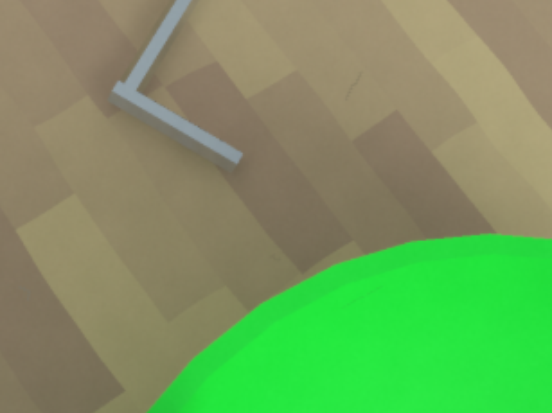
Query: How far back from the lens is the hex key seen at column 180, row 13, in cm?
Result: The depth is 18.9 centimetres.
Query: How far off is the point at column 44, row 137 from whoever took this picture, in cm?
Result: The point at column 44, row 137 sits about 17.8 centimetres away.
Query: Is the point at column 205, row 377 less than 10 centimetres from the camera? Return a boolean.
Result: false
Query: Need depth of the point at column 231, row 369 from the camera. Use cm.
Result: Depth: 14.2 centimetres.
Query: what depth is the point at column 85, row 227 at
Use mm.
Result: Depth: 176 millimetres.
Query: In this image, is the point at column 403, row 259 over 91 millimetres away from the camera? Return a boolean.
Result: true
